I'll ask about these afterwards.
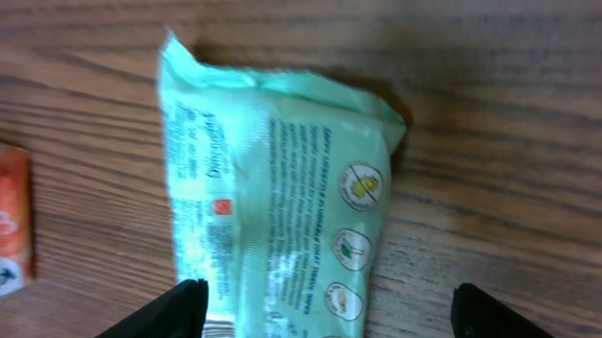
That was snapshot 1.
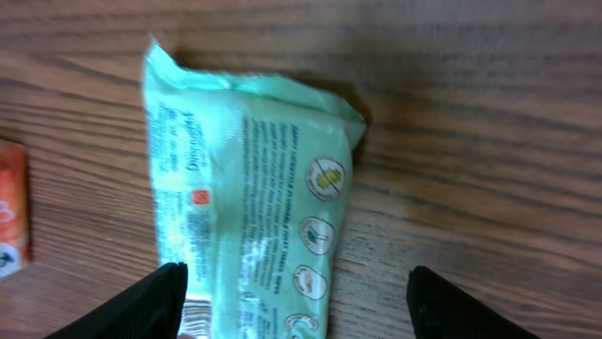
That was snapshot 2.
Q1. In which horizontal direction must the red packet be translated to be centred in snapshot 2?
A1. Right

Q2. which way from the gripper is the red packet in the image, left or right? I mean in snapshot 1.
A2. Left

